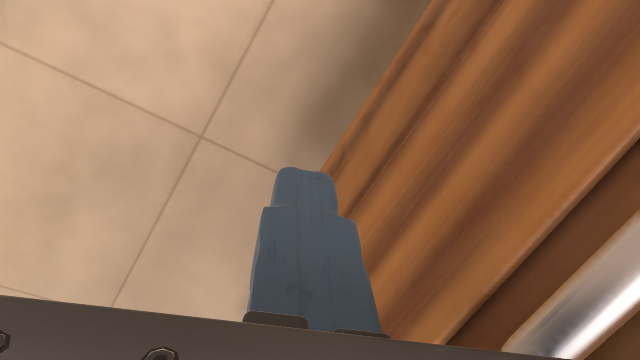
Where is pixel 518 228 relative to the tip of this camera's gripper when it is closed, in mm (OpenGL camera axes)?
(83, -14, -9)

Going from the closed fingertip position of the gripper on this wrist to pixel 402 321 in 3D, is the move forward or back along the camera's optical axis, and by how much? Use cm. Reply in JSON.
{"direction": "forward", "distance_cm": 4.2}

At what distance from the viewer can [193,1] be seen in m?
0.457

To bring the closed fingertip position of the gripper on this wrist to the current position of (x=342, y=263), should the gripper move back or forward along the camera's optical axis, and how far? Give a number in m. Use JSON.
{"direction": "back", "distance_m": 0.050}

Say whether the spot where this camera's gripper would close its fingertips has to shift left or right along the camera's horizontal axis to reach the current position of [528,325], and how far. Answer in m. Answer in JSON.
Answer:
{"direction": "right", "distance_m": 0.066}

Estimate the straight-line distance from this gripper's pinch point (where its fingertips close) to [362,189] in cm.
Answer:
14.4

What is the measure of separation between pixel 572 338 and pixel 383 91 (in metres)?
0.246

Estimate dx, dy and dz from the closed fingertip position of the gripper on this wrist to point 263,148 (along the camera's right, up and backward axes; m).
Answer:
(-0.068, 0.046, -0.399)

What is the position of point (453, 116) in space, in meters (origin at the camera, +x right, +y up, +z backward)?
(0.072, 0.034, -0.227)

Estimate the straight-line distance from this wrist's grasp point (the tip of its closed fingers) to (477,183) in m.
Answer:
0.087

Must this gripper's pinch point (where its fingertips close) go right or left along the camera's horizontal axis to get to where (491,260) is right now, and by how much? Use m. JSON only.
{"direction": "right", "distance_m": 0.075}

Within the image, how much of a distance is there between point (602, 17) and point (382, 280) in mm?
152

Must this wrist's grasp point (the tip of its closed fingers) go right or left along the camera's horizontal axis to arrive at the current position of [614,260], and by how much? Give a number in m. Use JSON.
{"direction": "right", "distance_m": 0.081}

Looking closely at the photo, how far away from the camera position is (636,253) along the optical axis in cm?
10.2

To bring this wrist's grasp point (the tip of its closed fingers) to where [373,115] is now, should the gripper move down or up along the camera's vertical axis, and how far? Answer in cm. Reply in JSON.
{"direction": "up", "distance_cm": 5.5}

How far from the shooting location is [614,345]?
122mm

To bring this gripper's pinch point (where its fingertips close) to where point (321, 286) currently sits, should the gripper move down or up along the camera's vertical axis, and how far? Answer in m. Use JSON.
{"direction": "down", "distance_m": 0.019}

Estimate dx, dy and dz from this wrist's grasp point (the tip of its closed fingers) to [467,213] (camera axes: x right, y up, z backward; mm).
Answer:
(73, -10, -35)

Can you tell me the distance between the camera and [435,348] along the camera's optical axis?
0.067 meters

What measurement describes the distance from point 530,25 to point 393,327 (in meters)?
0.160
